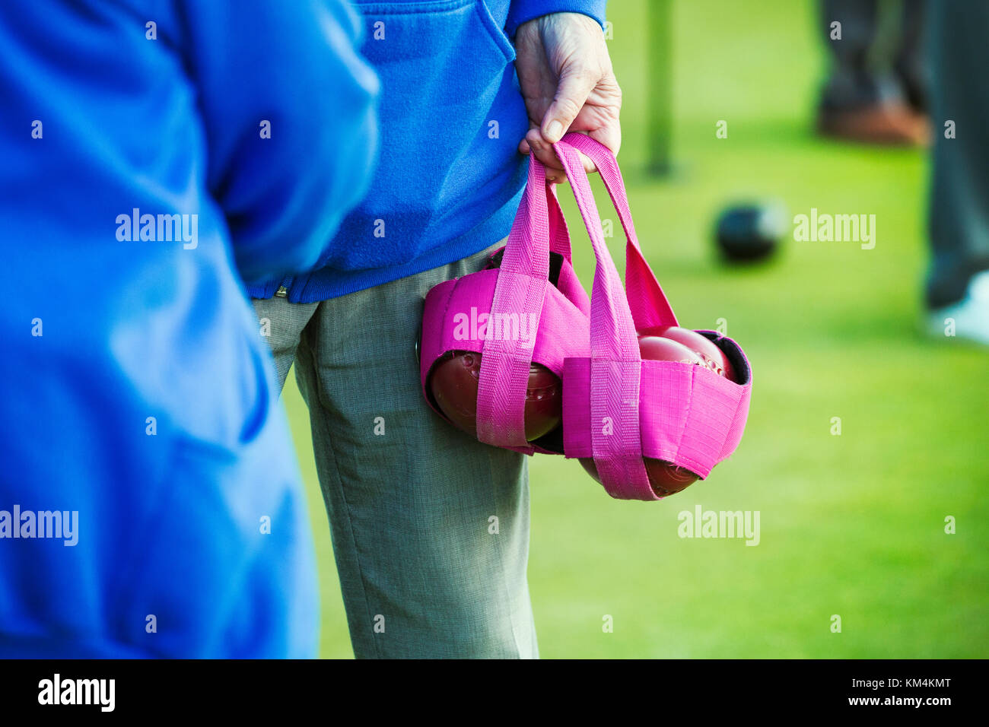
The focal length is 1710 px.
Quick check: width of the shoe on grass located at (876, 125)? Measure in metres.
Best guess: 0.11 m.
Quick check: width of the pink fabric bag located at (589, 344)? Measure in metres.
Best guess: 0.25 m.
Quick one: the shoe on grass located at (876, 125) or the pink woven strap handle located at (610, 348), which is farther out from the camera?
Probably the shoe on grass.
